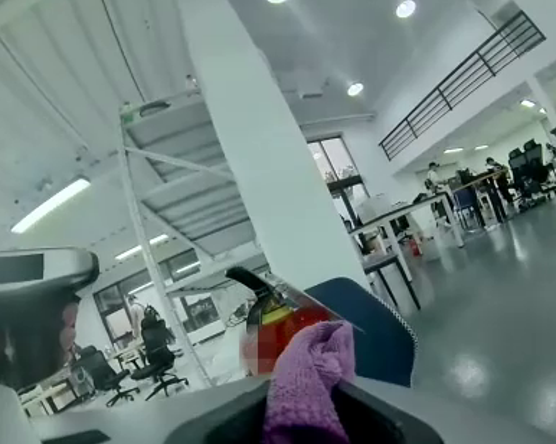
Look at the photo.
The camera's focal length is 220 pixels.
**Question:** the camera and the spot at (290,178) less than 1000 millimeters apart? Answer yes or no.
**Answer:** Yes

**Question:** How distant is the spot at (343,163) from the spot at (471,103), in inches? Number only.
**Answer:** 154.9

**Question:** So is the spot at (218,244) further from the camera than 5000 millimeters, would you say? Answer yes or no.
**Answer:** No

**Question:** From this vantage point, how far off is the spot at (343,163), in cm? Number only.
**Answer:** 673.4

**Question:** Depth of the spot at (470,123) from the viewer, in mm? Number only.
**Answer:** 3908

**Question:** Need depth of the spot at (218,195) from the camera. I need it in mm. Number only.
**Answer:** 1250

